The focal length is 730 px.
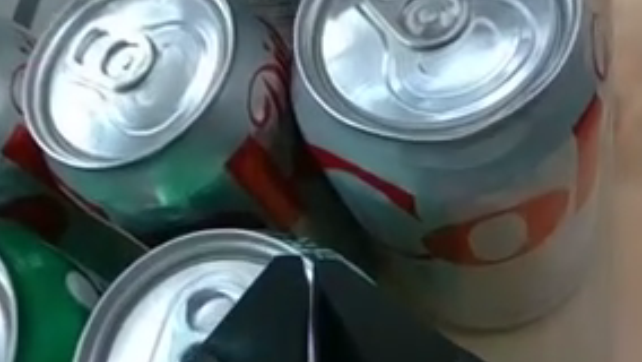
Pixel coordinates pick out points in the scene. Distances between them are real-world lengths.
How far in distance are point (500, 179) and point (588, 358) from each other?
105 mm

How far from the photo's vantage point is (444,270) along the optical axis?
176mm

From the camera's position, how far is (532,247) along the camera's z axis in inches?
6.71

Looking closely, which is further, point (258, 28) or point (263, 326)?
point (258, 28)

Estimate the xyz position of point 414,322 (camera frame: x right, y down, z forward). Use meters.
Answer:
(0.010, 0.016, 0.084)

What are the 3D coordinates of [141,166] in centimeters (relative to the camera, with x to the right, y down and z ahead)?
(-3.8, -0.3, 15.0)

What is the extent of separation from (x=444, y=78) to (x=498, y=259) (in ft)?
0.173

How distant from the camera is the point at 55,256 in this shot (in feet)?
0.506

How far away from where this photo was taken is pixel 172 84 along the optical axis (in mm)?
153

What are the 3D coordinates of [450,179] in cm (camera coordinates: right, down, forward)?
(2.3, 0.0, 13.8)

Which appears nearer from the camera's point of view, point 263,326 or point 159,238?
point 263,326

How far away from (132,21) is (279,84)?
0.037 m

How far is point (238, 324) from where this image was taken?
8.0 centimetres

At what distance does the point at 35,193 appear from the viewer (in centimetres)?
18.4

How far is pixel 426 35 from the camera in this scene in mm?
139

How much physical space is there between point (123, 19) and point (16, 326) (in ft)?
0.241

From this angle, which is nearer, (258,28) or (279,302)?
(279,302)

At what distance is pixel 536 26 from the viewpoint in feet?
0.446

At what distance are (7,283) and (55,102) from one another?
0.044m

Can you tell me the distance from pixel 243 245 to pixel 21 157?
0.079m

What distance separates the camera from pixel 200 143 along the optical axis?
15.1 centimetres
